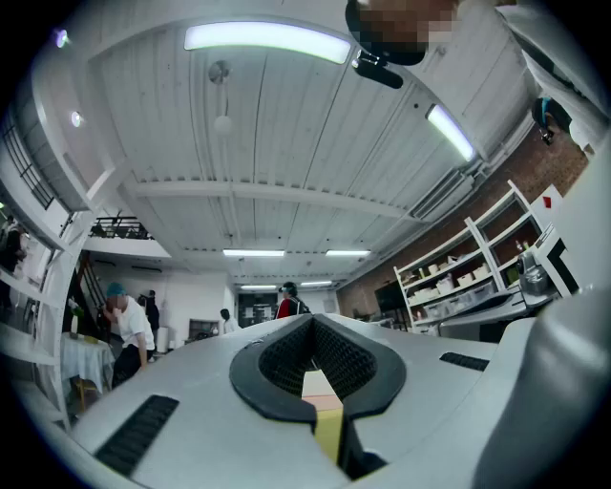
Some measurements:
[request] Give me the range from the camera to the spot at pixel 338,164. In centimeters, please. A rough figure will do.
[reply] 190 cm.
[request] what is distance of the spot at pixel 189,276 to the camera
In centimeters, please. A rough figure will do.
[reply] 379 cm.
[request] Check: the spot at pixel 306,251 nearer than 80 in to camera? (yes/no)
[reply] No.
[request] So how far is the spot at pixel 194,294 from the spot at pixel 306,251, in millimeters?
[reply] 3736 mm.
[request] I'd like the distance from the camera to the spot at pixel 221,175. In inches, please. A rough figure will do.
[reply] 68 in.
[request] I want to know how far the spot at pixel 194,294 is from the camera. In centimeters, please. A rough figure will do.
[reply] 361 cm.
